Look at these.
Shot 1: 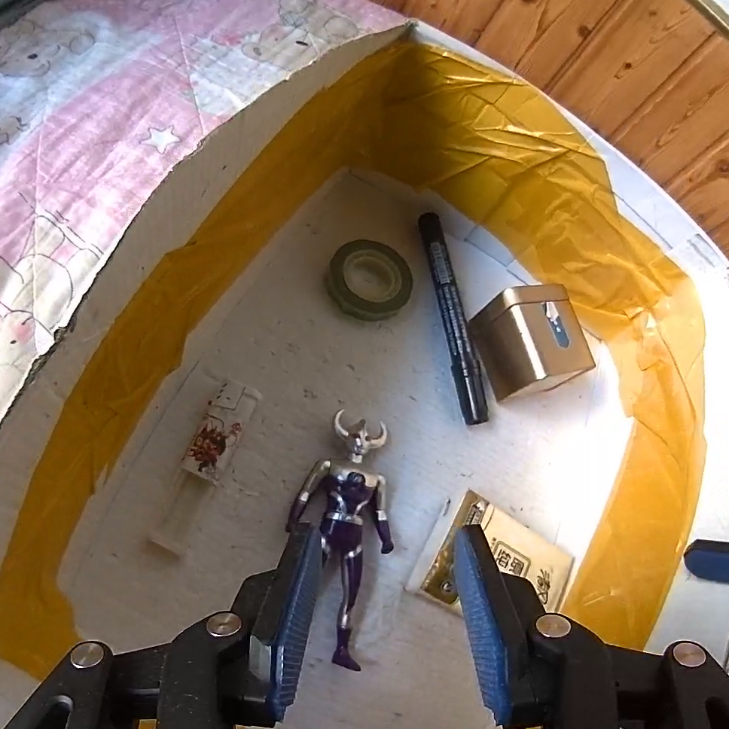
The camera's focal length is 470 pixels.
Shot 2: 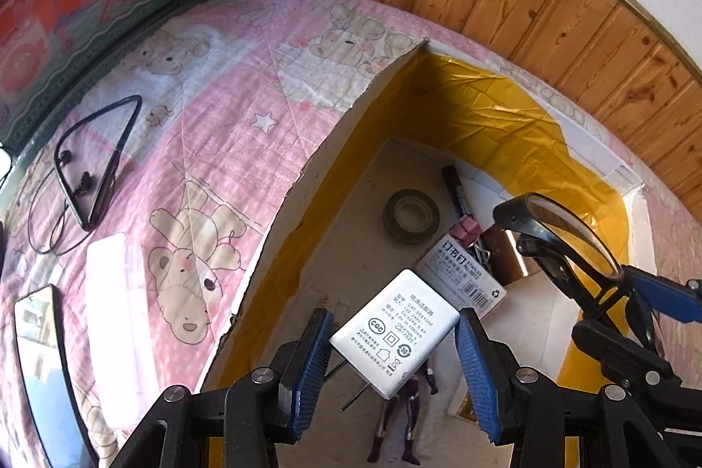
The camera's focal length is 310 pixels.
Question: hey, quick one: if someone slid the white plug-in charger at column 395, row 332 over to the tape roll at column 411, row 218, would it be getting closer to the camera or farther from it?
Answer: farther

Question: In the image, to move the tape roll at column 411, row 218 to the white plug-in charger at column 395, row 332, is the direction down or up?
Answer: down

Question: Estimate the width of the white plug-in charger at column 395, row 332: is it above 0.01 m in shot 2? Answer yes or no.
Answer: yes

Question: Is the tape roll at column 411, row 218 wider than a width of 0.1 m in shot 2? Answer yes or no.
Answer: no

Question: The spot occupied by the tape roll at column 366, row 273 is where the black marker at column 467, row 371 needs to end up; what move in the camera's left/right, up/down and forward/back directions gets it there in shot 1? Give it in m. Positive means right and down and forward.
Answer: [-0.053, -0.054, 0.002]

